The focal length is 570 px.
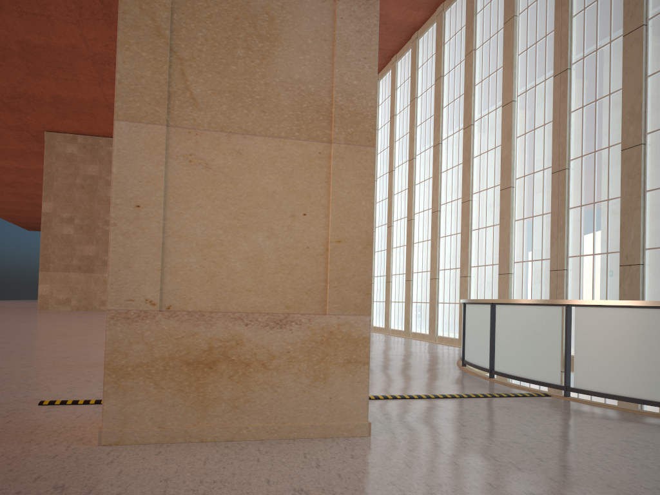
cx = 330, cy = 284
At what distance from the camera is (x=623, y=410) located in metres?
9.13

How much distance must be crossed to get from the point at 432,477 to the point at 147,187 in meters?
4.24

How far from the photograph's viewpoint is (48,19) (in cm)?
3280

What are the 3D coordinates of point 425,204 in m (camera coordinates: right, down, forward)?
(5.24, -4.39, 31.20)

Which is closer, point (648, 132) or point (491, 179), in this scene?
point (648, 132)

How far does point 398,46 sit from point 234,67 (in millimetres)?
31165

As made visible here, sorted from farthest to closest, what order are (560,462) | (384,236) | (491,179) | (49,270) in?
(49,270)
(384,236)
(491,179)
(560,462)

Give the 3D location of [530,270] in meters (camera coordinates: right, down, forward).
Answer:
(7.65, -0.55, 21.73)

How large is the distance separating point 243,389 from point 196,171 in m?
2.54

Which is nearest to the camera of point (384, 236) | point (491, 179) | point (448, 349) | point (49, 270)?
point (448, 349)

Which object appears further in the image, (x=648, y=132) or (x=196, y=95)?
(x=648, y=132)

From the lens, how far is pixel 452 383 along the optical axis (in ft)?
38.4

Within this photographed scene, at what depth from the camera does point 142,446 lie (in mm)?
6116

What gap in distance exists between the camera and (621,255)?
17.2 meters

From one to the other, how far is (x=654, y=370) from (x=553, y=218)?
12302mm

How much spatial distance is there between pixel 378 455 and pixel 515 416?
329cm

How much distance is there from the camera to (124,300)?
6208mm

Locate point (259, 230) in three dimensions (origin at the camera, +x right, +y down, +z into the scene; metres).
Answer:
(-0.82, -0.63, 6.64)

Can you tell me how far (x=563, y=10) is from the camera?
20.2 m

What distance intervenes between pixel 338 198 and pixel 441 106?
24.7m

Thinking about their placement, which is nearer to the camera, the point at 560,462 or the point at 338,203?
the point at 560,462

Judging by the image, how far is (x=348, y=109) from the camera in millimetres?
6922

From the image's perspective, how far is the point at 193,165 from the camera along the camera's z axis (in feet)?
21.2
